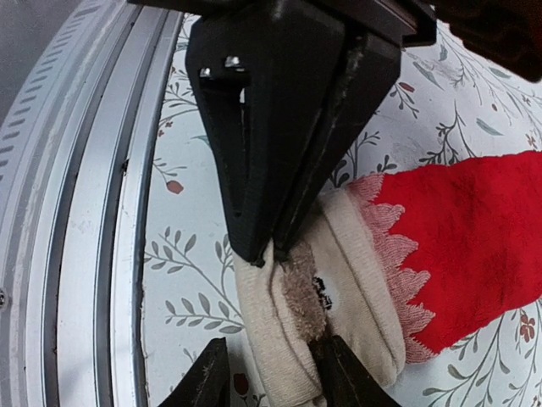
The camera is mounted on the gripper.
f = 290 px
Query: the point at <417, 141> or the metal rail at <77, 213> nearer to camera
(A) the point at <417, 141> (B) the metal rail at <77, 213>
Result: B
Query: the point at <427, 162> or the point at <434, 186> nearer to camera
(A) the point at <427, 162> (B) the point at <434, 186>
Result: B
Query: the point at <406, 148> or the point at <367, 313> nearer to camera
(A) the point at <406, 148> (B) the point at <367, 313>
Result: B
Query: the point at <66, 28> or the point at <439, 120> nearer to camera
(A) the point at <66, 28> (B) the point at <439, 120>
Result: B
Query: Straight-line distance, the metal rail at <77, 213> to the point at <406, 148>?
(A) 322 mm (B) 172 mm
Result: B
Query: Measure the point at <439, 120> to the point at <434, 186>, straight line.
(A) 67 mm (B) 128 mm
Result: A
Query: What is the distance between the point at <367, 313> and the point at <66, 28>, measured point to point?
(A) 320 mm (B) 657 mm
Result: A
